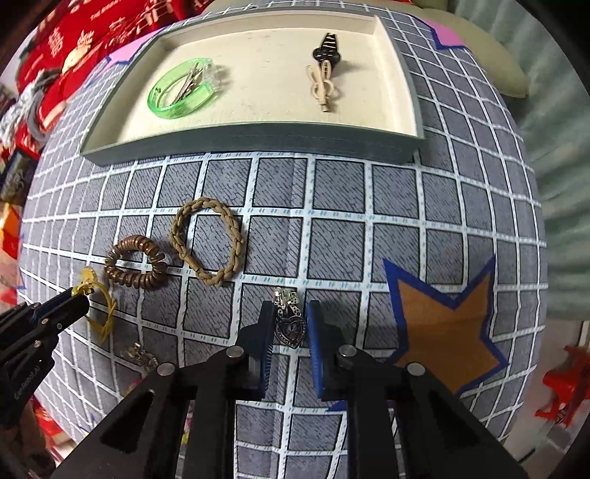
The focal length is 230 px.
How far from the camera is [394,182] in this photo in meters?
0.14

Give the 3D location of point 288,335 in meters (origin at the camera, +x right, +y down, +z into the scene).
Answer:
(0.000, 0.048, 0.123)

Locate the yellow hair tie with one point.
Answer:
[102, 309]

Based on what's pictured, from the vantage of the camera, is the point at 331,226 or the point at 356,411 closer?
the point at 356,411

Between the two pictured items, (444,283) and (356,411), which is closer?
(356,411)

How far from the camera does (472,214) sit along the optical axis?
0.443 feet

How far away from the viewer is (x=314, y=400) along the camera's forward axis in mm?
126

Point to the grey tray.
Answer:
(257,143)

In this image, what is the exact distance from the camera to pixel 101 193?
157mm

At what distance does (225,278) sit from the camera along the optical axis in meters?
0.14

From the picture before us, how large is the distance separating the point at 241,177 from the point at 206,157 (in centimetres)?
3.5

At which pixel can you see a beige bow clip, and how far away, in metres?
(325, 86), 0.153 metres

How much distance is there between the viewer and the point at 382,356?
5.02 inches

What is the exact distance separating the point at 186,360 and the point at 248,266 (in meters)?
0.08

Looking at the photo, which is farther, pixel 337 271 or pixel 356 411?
pixel 337 271

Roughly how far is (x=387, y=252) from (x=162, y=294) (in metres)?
0.15

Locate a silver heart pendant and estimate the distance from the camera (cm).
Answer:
(291, 328), 12.4 cm

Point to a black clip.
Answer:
(327,47)

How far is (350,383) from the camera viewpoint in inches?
2.54

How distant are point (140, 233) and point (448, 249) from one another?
231mm

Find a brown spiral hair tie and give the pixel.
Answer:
[136, 264]

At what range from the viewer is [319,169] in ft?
0.48

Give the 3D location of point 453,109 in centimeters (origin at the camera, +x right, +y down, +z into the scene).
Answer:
(16.4, -14.3, 14.9)
